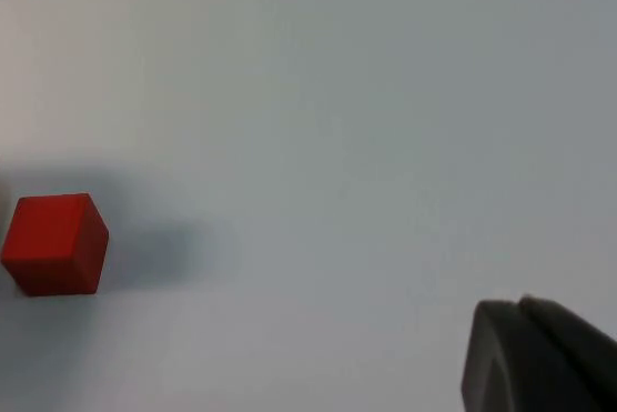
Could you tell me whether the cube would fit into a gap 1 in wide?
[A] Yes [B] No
B
